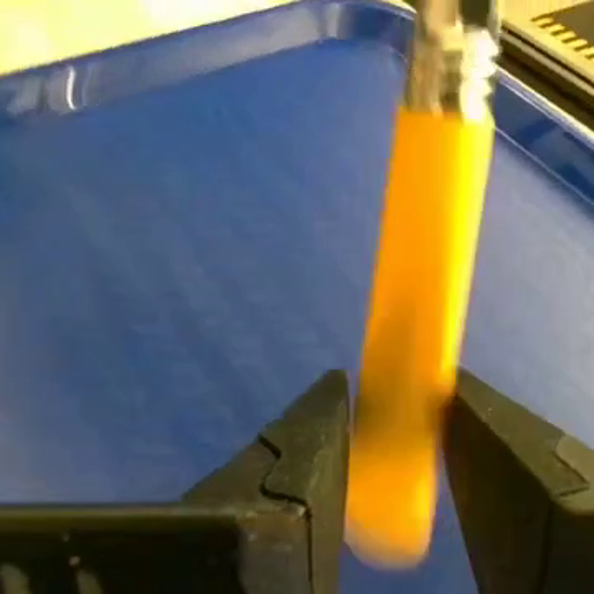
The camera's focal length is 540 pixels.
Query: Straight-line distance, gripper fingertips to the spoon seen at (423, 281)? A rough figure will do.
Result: 3 centimeters
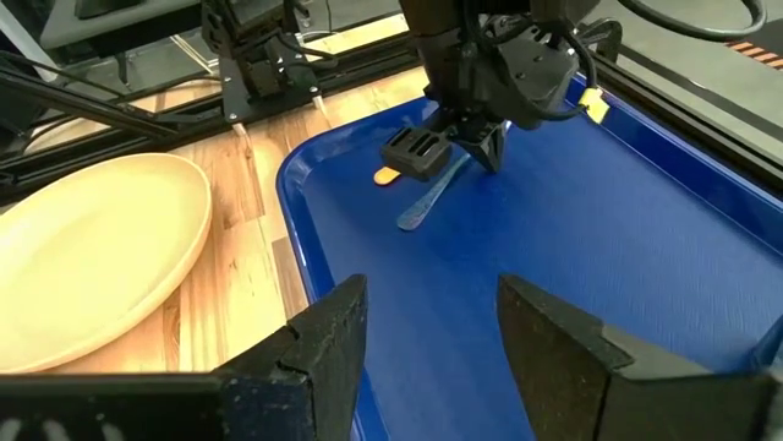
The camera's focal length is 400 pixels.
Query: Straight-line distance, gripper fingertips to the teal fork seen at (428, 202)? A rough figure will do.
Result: 27 centimeters
